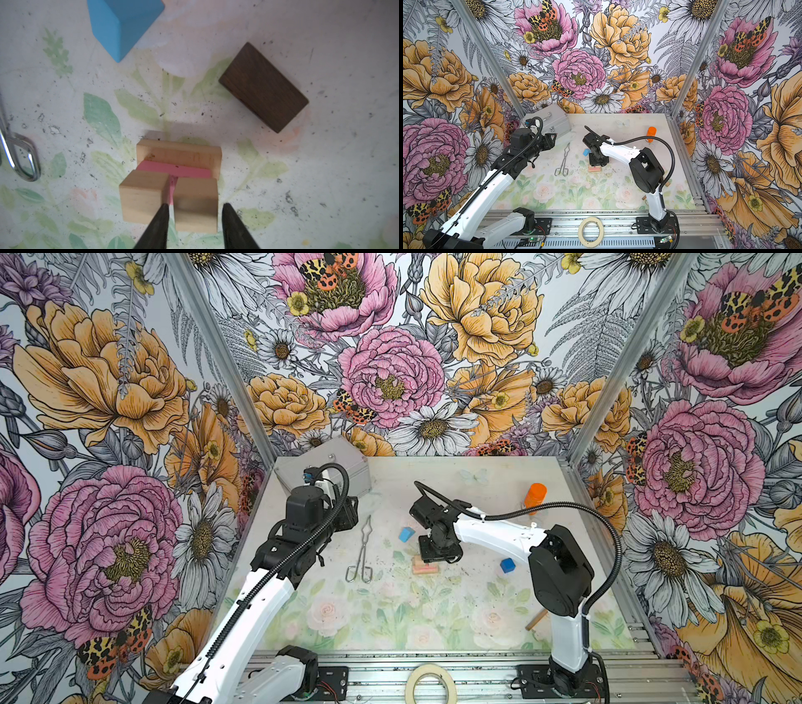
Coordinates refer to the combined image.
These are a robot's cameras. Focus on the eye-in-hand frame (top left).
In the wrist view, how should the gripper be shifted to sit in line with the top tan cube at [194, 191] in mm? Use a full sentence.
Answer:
The horizontal and vertical correction to target the top tan cube at [194, 191] is 1mm to the right and 12mm up.
